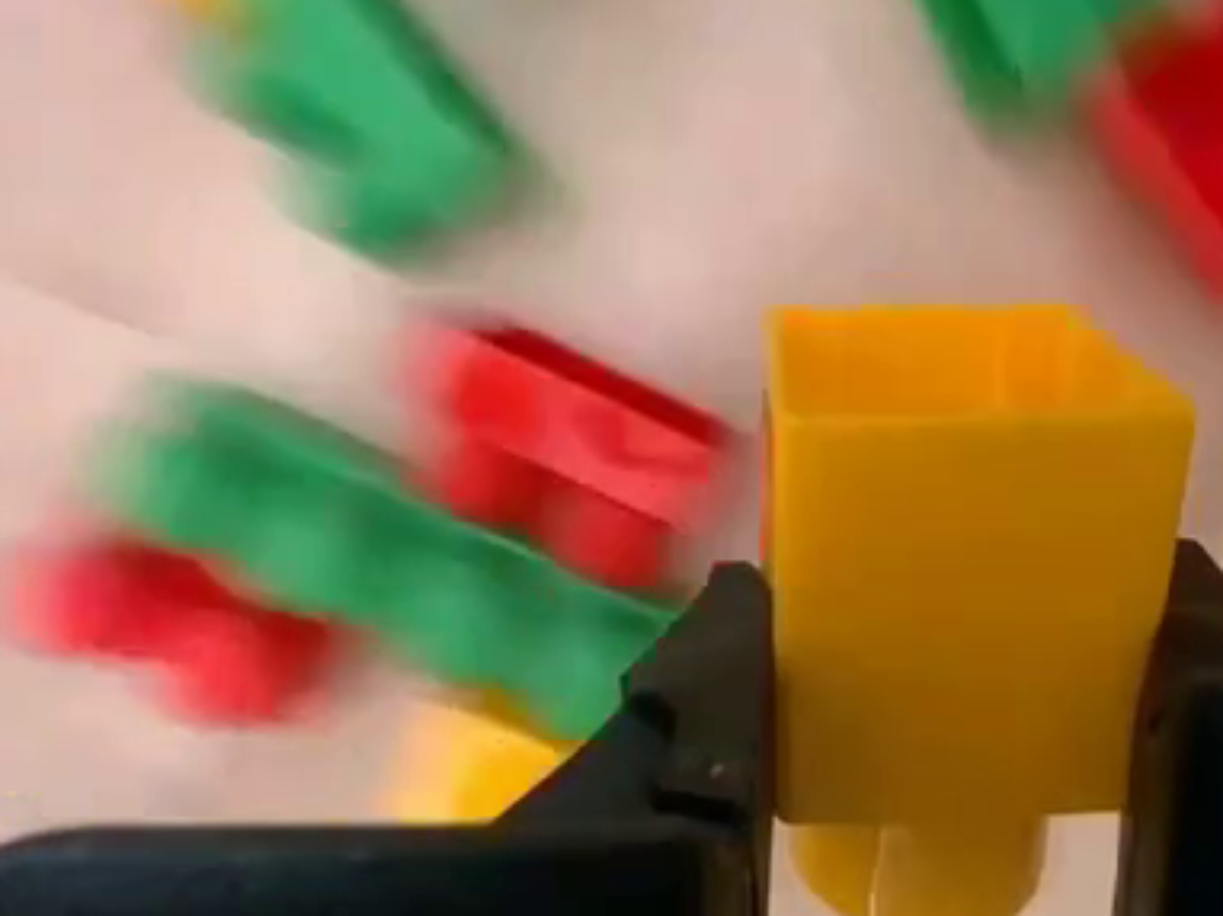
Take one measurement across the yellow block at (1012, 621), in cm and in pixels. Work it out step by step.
True size ≈ 3.2 cm
Edges: (773, 621), (1160, 621)
Apparent size = 1160 − 773 = 387 px
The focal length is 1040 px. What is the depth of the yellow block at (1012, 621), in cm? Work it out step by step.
Distance = focal length × true size ÷ apparent size = 1040 × 3.2 ÷ 387 = 8.6 cm
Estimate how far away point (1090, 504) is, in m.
0.080
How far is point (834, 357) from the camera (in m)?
0.117
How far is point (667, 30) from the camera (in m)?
0.223
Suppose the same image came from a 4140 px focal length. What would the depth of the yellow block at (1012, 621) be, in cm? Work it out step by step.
Distance = focal length × true size ÷ apparent size = 4140 × 3.2 ÷ 387 = 34.2 cm
